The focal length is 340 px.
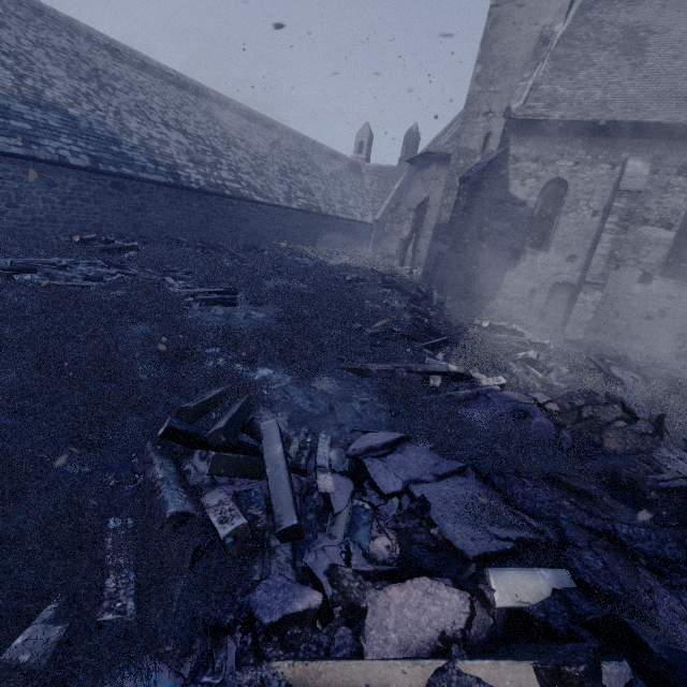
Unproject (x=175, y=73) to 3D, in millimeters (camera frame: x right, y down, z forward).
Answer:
(-9781, -15719, 20000)

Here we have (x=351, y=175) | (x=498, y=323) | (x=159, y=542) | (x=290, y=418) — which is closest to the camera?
(x=159, y=542)

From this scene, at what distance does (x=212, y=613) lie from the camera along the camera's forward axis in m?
2.14

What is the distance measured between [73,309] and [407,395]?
6026 mm

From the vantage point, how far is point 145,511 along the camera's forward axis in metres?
2.67

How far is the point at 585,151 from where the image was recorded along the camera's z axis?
11938 millimetres

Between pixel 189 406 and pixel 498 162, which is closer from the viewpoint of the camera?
pixel 189 406

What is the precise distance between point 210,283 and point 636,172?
1369cm

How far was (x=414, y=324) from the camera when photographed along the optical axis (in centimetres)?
872

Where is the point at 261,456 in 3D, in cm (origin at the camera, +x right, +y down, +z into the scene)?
(-89, 123, 374)

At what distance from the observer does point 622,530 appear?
3.03m

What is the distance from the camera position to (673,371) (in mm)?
9203

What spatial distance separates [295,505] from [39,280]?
8.52 meters

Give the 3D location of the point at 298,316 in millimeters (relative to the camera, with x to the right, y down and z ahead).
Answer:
(-1054, -647, 8125)

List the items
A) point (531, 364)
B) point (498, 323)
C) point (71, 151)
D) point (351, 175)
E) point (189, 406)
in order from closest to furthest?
point (189, 406), point (531, 364), point (498, 323), point (71, 151), point (351, 175)

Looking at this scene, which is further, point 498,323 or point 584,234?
point 584,234

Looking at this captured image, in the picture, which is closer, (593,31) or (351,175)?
(593,31)

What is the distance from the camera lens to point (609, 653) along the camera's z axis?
6.16ft

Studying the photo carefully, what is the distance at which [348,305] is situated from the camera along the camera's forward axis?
9.98 metres

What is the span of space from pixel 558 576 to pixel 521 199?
45.6 feet

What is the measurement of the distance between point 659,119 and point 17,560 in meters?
16.5

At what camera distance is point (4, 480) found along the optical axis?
100 inches

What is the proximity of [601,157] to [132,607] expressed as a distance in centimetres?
1609
